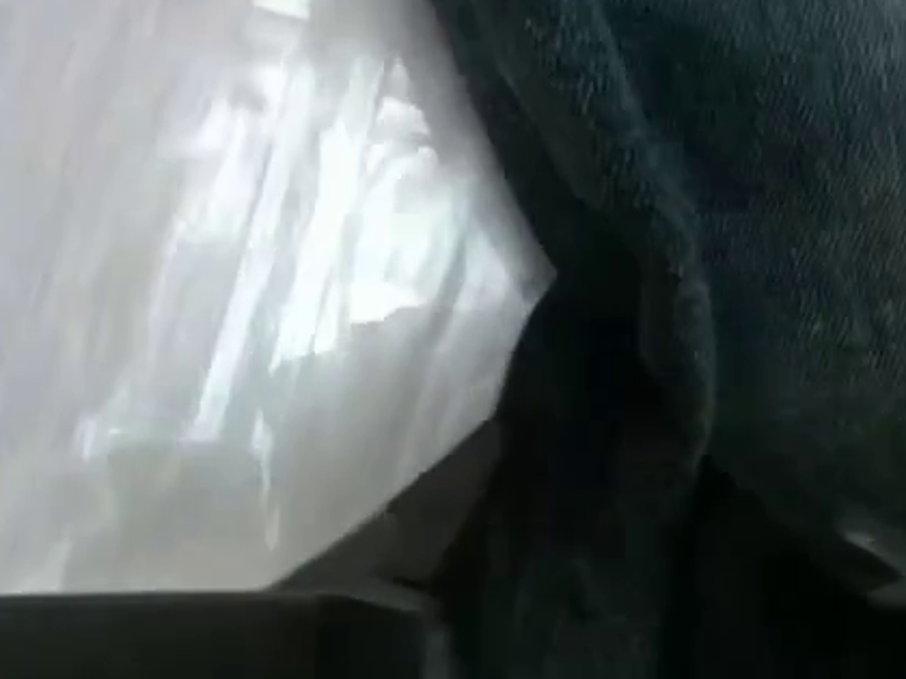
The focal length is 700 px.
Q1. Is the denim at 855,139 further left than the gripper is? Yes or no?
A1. No

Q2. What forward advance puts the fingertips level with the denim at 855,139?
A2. To be level with the denim at 855,139, the gripper must still advance 5 millimeters.

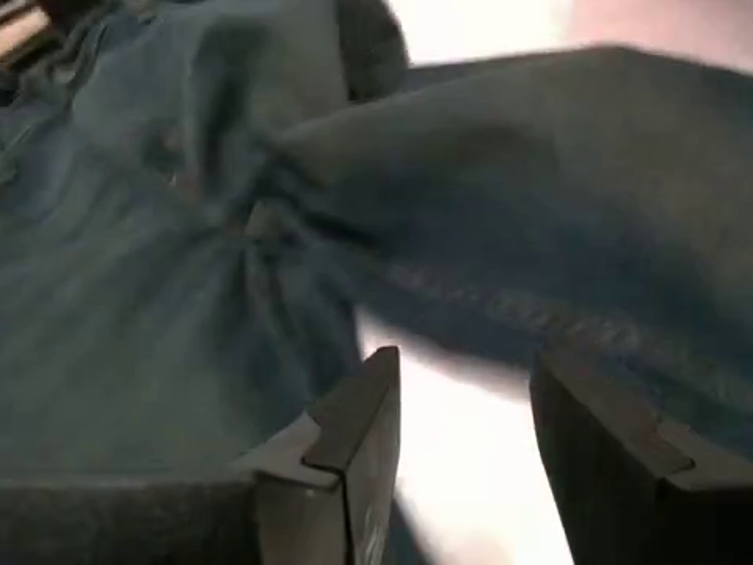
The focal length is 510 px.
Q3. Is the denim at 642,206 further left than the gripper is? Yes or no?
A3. No

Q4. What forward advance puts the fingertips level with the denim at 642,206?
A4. To be level with the denim at 642,206, the gripper must still advance 171 millimeters.

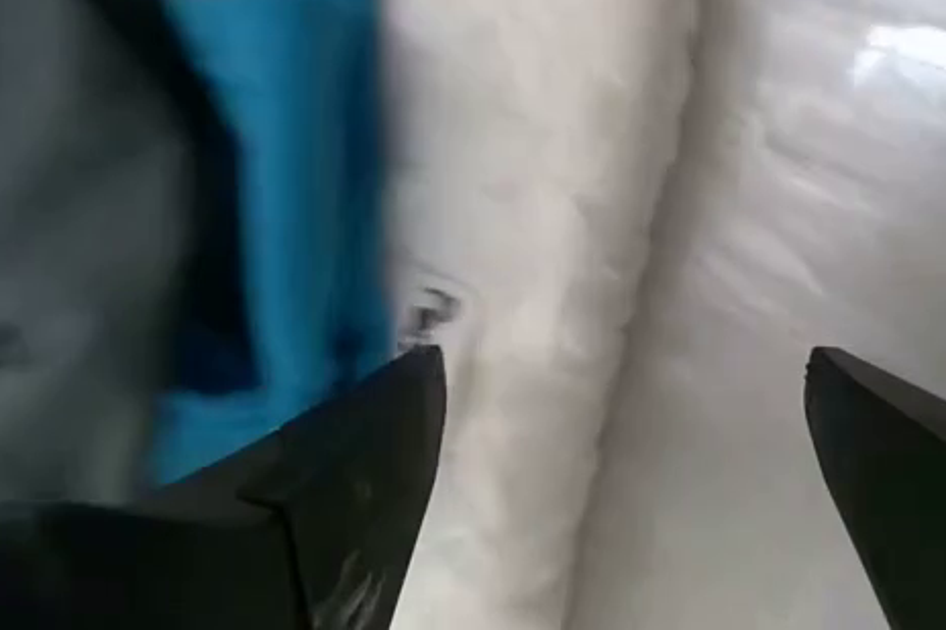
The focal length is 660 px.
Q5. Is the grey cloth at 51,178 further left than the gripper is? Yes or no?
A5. Yes

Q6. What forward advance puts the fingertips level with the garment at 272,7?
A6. To be level with the garment at 272,7, the gripper must still advance 31 millimeters.

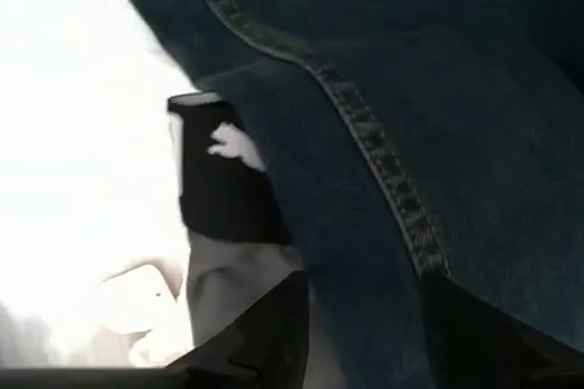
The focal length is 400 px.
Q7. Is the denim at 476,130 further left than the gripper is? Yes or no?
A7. No

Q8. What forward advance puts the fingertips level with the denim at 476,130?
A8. To be level with the denim at 476,130, the gripper must still advance 32 millimeters.

